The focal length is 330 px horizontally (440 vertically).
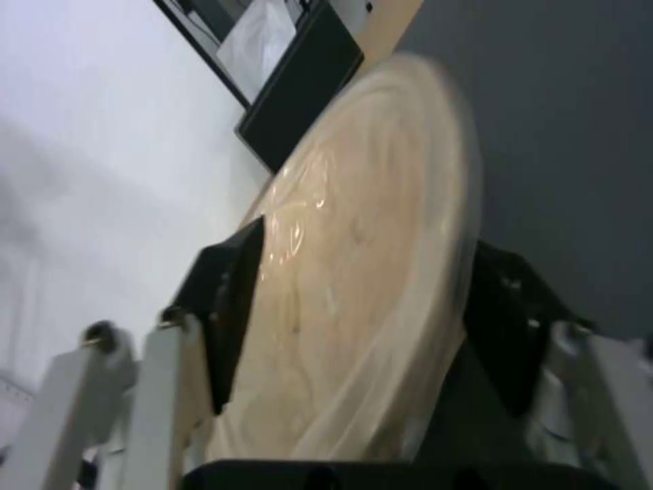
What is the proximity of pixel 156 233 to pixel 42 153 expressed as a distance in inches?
7.51

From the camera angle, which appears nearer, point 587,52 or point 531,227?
point 531,227

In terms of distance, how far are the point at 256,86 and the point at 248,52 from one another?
39 mm

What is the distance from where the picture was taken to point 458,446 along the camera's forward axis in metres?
0.122

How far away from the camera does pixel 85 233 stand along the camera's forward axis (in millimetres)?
561

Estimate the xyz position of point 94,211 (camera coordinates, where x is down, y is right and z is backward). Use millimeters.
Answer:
(-45, -398, -561)

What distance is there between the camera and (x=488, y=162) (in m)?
0.182

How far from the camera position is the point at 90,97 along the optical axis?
535 mm

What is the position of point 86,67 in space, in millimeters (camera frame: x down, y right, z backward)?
(-218, -387, -527)

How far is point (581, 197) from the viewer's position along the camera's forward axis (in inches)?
5.18

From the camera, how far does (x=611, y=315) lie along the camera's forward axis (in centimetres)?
10.5

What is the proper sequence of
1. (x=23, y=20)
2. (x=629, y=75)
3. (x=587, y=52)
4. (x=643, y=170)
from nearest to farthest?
(x=643, y=170), (x=629, y=75), (x=587, y=52), (x=23, y=20)

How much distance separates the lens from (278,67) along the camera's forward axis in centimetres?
47.7

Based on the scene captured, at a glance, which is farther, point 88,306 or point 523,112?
point 88,306

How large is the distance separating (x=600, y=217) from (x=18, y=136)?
718 mm

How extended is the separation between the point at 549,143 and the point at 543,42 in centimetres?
7.0

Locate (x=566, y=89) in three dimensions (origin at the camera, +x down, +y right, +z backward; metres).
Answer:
(-0.059, 0.121, -0.164)

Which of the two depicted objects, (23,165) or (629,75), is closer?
(629,75)

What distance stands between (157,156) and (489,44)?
0.536m

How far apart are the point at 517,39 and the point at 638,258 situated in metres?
0.155

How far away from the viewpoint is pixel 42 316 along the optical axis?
22.09 inches

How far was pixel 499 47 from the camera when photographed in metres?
0.229

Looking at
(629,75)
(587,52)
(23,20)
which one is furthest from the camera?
(23,20)
